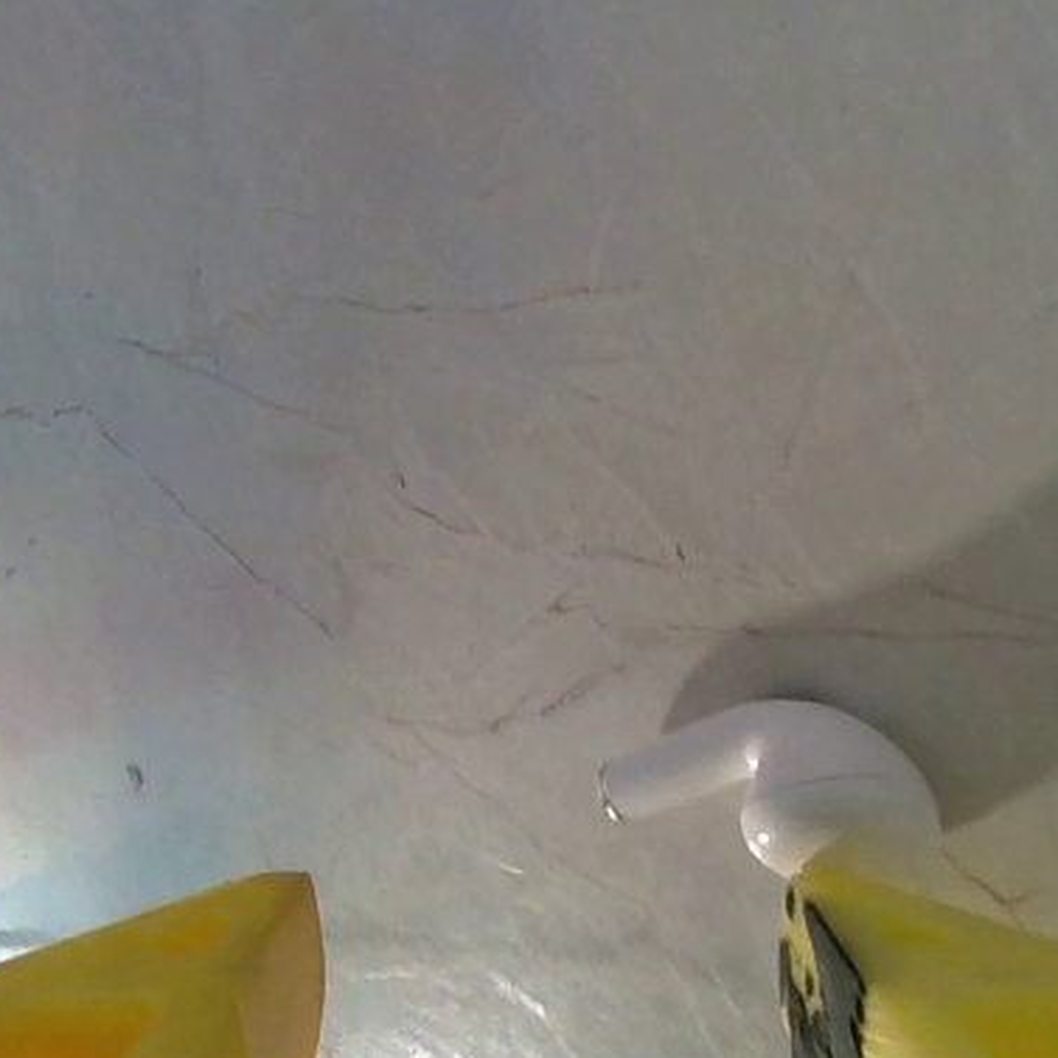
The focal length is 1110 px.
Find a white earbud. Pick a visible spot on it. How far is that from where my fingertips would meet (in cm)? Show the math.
Where the fingertips would meet: pixel (549, 930), depth ≈ 9.3 cm
White earbud: pixel (829, 778), depth ≈ 9.3 cm
Ahead = object depth − fingertip depth = 9.3 − 9.3 = 0.0 cm
Right of the fingertips ≈ 2.4 cm
Down from the fingertips ≈ -1.3 cm
Total distance = √(ahead² + right² + down²) = √(0.0² + 2.4² + (-1.3)²) = 2.7 cm
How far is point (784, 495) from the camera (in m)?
0.097
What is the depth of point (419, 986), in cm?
14.4
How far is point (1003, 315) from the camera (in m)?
0.083
